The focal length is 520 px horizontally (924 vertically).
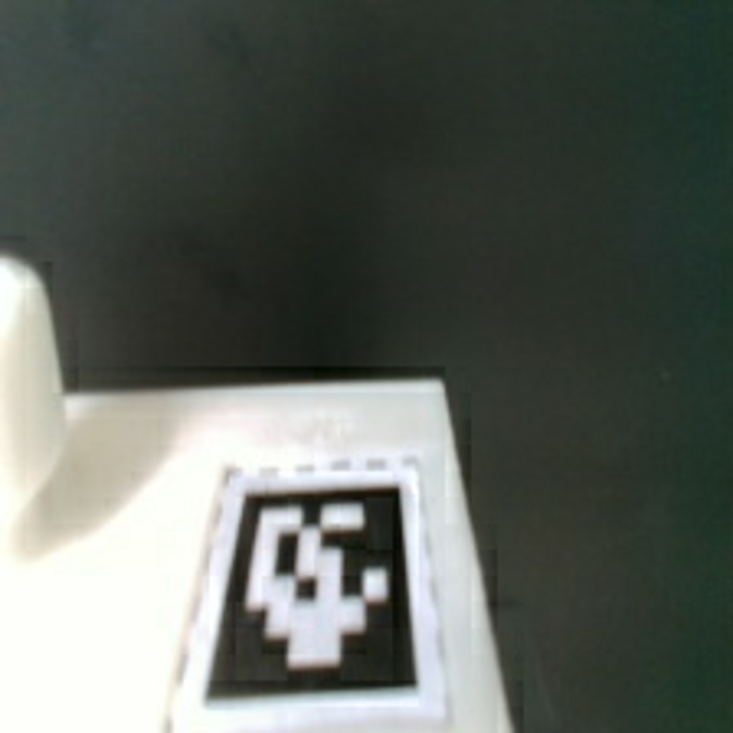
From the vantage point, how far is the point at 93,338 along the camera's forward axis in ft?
0.406

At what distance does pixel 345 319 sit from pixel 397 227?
0.018 meters

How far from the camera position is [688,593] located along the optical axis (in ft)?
0.502

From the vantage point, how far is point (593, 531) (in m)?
0.146

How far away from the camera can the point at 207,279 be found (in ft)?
0.400

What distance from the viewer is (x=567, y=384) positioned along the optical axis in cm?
13.5

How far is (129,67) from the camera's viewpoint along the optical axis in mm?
110

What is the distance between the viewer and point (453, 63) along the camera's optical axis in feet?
0.374

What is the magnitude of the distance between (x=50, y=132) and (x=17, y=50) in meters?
0.011

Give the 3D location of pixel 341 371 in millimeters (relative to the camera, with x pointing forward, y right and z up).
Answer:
(129, -7, -2)

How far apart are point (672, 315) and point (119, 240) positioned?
13.5cm

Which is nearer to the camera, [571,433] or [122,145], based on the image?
[122,145]

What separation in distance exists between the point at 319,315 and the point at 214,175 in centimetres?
3.0

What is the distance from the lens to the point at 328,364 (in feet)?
0.423

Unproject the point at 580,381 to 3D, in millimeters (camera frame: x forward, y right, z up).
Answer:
(134, 54, -3)

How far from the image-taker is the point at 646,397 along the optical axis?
13.7cm

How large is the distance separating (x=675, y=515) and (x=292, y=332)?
110 millimetres

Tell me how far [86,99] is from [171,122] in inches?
0.70

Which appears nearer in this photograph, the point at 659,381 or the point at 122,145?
the point at 122,145

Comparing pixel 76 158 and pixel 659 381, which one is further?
pixel 659 381

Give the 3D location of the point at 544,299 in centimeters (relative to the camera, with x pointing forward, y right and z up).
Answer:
(12.9, 4.3, 0.9)
